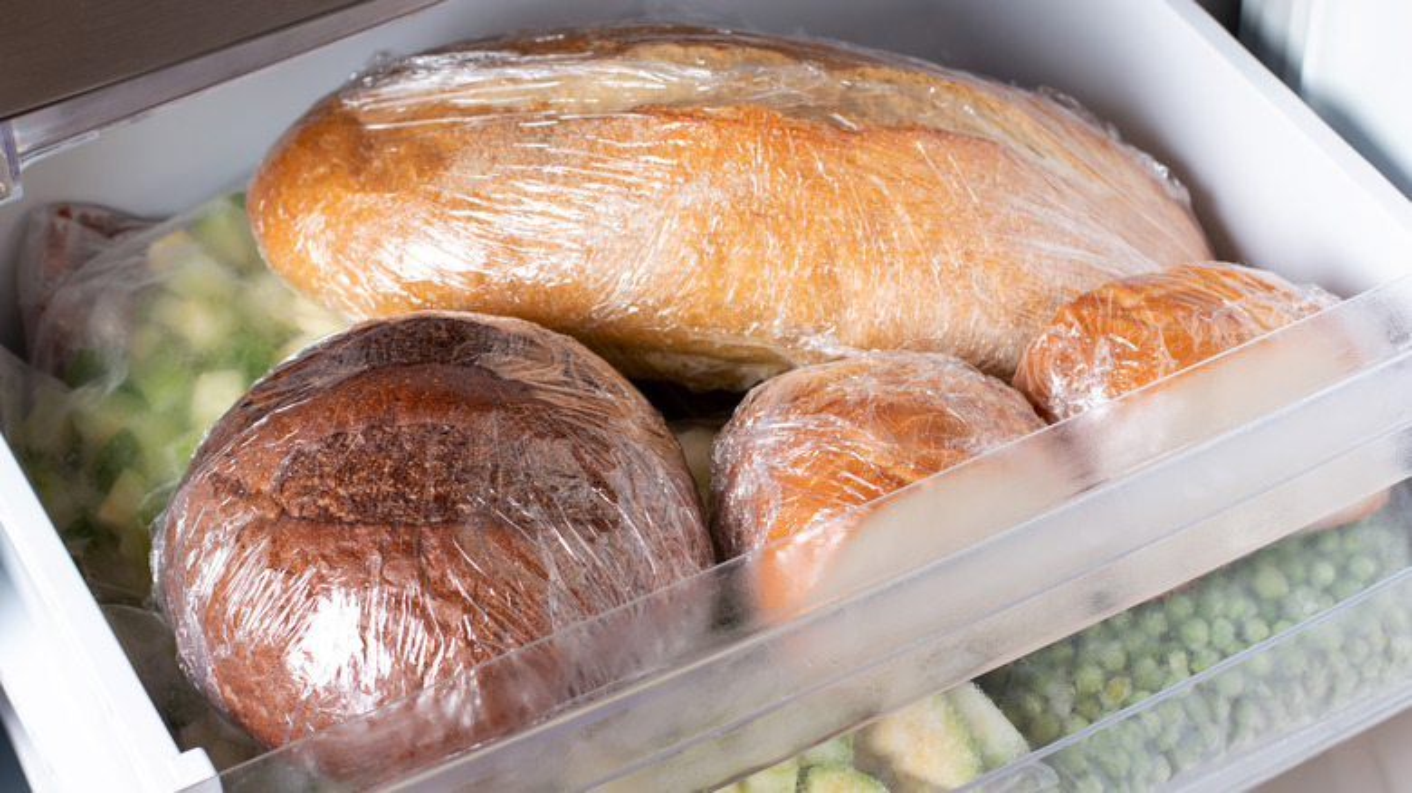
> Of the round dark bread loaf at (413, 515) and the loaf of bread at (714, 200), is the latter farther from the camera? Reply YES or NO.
YES.
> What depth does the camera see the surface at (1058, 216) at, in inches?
25.0 inches.
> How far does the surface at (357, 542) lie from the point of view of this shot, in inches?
20.5 inches.
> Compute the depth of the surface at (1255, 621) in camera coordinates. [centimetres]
55.8 centimetres.
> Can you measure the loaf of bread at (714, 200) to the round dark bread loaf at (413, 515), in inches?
6.0 inches.
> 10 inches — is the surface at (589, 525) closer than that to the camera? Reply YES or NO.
NO.
